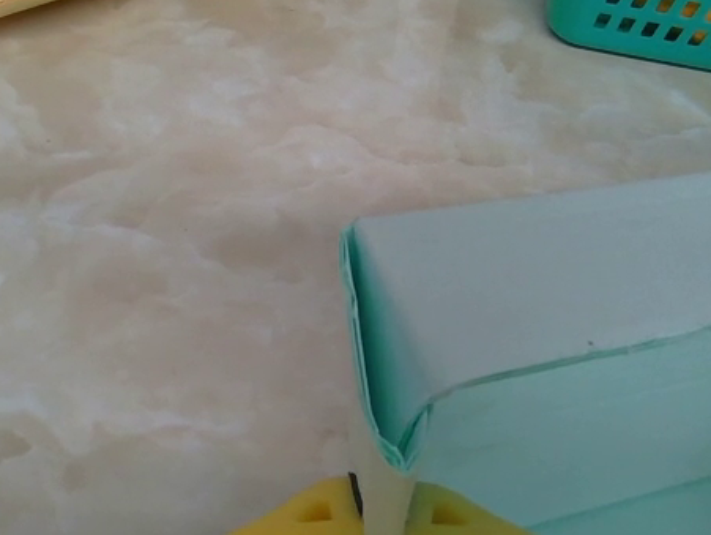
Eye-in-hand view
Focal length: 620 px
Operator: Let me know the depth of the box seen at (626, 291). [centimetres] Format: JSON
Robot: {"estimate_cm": 7.9}
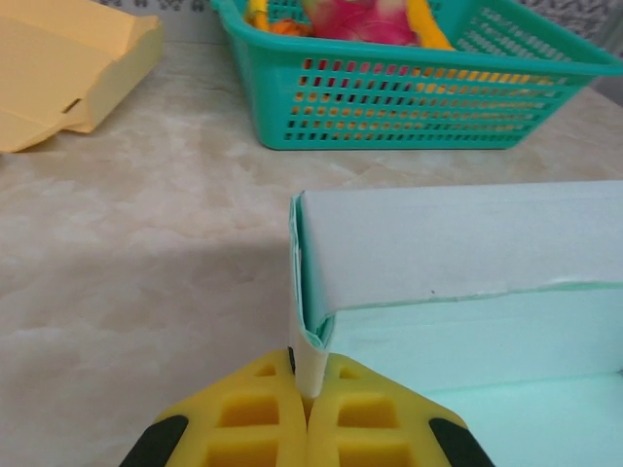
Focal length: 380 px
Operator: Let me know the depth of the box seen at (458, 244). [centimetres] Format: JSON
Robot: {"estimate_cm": 7.8}
